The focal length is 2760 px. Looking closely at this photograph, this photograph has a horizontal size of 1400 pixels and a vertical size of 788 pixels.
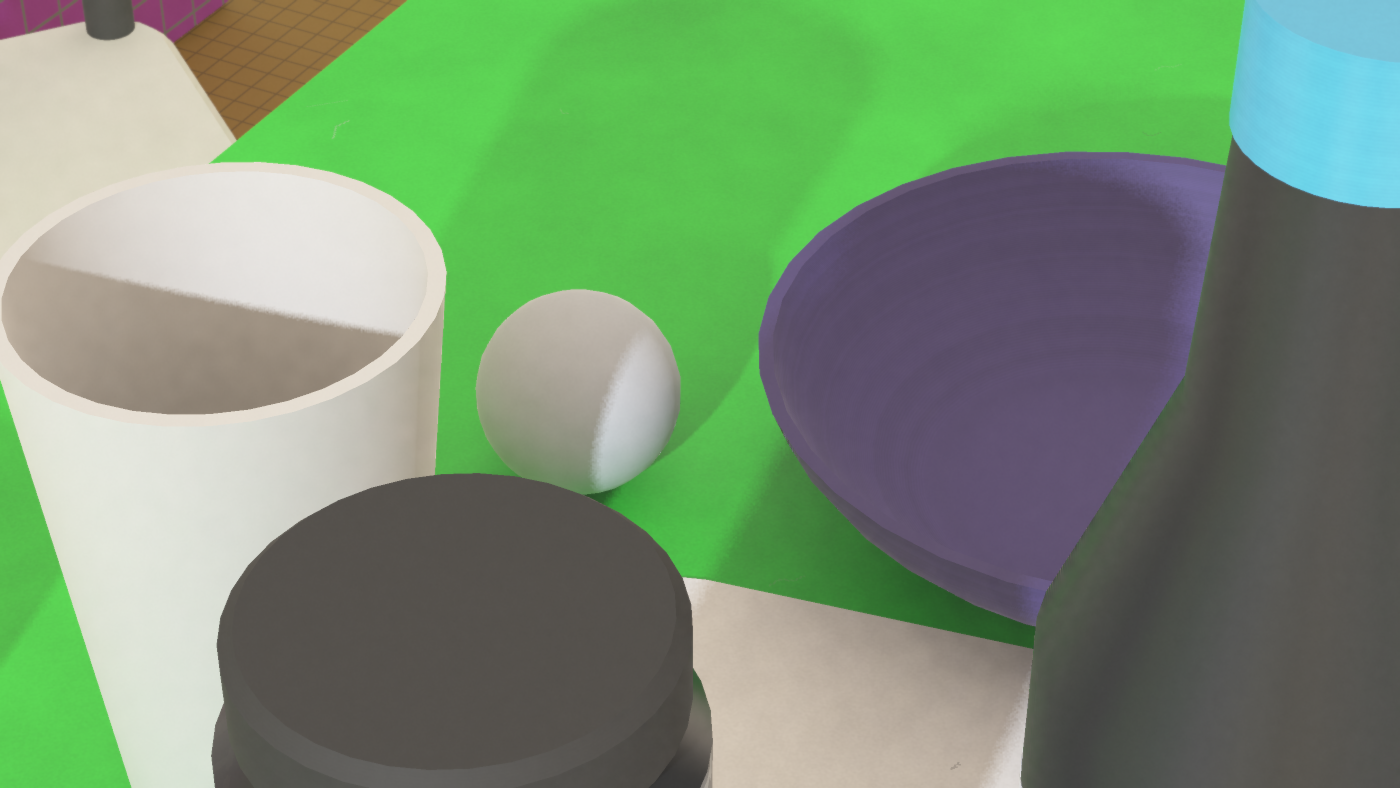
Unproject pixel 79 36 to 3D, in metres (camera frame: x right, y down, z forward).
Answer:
(-0.359, -0.207, 1.600)

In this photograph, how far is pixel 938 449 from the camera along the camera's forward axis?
1.932 feet

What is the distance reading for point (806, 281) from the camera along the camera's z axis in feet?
1.917

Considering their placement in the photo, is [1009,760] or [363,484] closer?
[363,484]

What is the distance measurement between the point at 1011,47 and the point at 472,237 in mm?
164

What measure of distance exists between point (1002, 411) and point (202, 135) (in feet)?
3.237

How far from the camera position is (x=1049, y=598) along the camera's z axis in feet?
1.128

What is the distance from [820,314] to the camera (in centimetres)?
58.7

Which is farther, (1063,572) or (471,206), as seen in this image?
(471,206)

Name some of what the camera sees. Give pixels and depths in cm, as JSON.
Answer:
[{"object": "ball", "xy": [578, 391], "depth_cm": 55.6}]

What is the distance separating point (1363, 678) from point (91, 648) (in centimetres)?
24.2

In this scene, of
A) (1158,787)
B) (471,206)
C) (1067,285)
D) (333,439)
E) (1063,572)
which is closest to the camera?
(1158,787)

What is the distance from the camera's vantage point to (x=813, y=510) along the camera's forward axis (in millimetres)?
580

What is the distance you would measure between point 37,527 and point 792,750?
0.169 meters

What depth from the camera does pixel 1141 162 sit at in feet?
2.024

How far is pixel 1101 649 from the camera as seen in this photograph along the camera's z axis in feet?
1.070

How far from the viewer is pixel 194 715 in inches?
18.36

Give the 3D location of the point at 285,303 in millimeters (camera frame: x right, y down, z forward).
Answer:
(-73, -16, 490)
